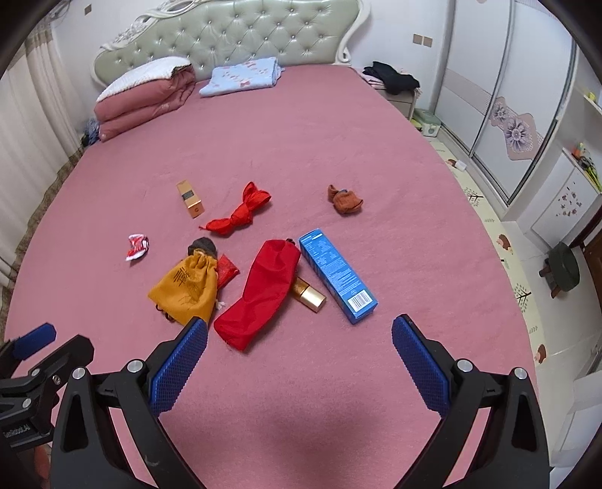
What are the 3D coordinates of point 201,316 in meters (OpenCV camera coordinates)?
(-0.166, 0.107, 0.357)

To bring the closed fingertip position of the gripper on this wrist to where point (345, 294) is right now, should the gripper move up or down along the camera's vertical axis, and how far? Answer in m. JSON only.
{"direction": "down", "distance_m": 0.030}

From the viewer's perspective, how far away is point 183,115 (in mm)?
928

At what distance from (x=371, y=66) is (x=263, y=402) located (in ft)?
6.946

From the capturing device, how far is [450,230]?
47.1 centimetres

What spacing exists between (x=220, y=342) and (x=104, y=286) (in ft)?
1.196

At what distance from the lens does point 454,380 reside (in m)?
0.061

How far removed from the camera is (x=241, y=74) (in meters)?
1.073

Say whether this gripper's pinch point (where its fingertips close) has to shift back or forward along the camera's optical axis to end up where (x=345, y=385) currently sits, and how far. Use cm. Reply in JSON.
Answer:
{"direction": "forward", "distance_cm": 18.9}

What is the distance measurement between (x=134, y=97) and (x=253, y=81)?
70.1cm

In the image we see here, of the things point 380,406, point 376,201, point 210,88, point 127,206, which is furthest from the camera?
point 210,88

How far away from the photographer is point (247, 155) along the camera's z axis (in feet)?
2.106

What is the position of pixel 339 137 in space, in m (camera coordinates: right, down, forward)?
(0.131, -0.375, 0.678)

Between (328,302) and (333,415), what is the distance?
0.196m

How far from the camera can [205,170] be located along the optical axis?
0.621m

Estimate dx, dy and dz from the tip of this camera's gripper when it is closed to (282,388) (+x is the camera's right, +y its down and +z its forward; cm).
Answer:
(-2.8, 17.9, 19.2)

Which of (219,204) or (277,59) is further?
(277,59)

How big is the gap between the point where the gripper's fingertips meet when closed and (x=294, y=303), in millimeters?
275

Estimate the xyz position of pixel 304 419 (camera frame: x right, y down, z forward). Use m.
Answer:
(0.008, 0.259, 0.292)

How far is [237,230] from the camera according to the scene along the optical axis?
1.615 ft

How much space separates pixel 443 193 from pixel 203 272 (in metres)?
0.621

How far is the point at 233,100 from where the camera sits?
0.953 meters

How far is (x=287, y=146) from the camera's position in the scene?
2.156 feet

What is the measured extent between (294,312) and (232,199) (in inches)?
12.56

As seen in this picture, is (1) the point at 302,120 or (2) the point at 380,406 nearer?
(2) the point at 380,406

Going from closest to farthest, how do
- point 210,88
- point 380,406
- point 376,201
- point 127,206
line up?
point 380,406 < point 376,201 < point 127,206 < point 210,88

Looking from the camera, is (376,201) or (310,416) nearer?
(310,416)
